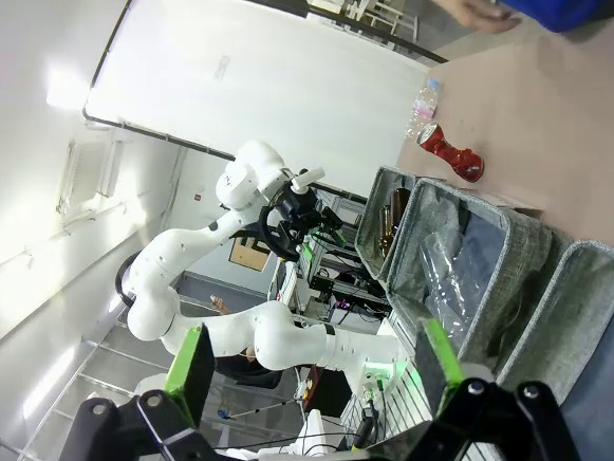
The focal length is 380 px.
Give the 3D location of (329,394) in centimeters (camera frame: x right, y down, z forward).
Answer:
(13.4, 98.6, 215.9)

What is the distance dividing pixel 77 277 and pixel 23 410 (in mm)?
1276

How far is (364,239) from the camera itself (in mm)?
971

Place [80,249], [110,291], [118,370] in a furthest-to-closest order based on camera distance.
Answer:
[110,291], [118,370], [80,249]

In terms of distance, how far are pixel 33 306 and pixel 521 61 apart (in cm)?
290.5

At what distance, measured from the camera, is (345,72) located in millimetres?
1954

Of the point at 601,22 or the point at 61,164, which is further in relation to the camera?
the point at 61,164

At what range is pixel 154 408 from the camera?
9.0cm

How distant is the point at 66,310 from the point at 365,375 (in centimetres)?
292.0

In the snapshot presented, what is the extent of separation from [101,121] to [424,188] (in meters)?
1.795

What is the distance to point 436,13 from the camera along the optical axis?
3320 millimetres

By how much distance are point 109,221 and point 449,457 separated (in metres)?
3.772

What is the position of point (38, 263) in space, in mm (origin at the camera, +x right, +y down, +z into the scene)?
(-1833, 227, 2166)

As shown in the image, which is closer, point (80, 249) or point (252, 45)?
point (252, 45)

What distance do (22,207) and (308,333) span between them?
2.038 metres

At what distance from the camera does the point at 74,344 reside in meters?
3.069

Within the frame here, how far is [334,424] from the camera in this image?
3.724 ft

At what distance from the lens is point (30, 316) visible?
2230 mm

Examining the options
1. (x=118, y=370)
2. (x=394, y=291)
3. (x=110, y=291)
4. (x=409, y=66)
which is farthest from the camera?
(x=110, y=291)

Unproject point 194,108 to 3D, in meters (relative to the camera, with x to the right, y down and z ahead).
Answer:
(-0.575, -0.627, 1.846)

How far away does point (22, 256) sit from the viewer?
1977 mm

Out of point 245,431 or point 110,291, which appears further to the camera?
point 110,291

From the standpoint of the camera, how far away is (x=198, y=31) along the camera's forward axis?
1808 millimetres
